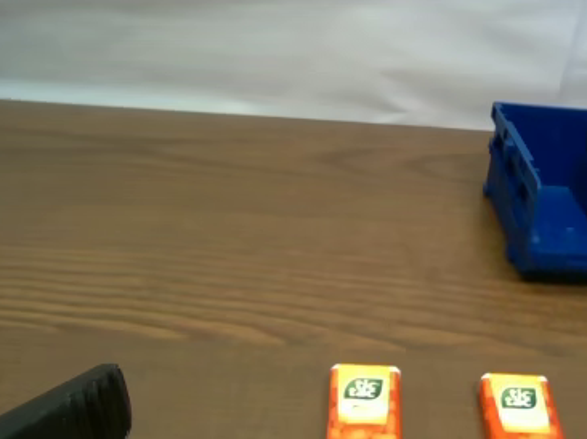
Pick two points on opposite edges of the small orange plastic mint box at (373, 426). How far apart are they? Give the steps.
Real size ≈ 3.6 cm
Opposite edges: (327, 426), (400, 426)
Size in pixels = 400 - 327 = 73 px
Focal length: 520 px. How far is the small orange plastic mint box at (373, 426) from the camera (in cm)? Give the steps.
Depth = focal length * real size / size in pixels = 520 * 3.6 / 73 = 25.6 cm
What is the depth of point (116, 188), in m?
0.457
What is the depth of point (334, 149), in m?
0.544
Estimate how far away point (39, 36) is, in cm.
57.0
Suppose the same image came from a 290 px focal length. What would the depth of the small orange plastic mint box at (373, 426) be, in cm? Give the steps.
Depth = focal length * real size / size in pixels = 290 * 3.6 / 73 = 14.3 cm
